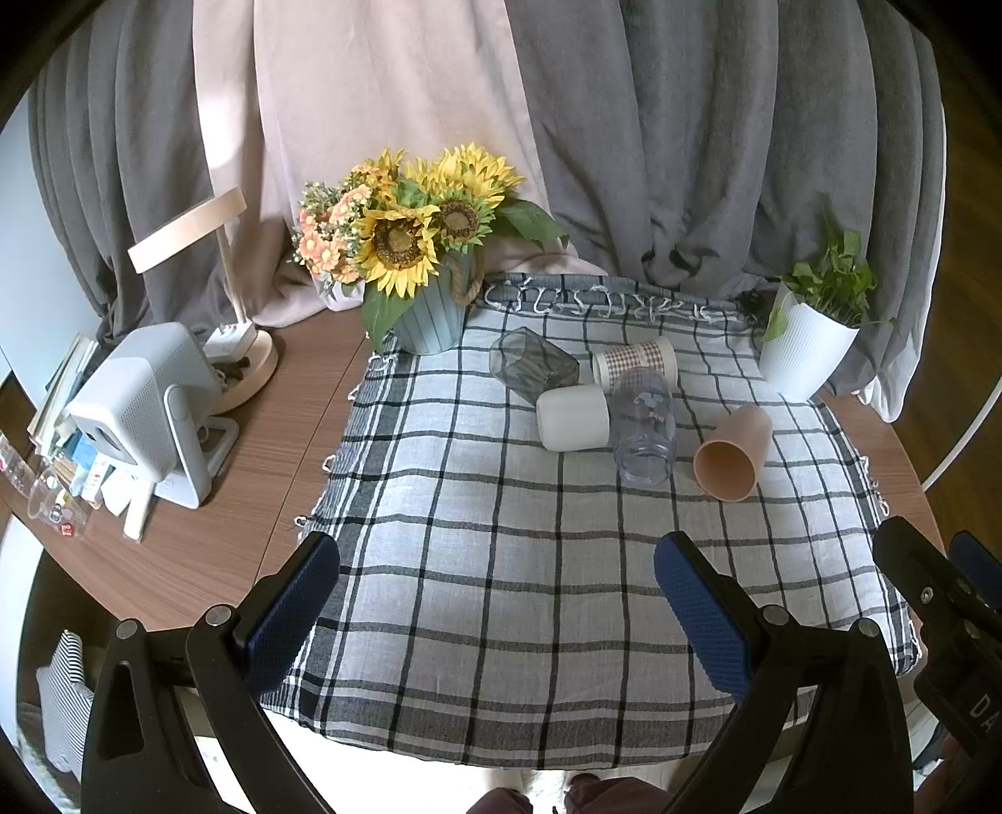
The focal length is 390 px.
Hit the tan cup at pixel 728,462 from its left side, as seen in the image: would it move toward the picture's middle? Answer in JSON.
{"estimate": "no"}
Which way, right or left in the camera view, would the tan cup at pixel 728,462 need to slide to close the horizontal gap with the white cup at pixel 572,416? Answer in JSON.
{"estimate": "left"}
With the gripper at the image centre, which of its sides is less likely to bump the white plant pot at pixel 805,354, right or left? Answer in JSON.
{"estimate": "left"}
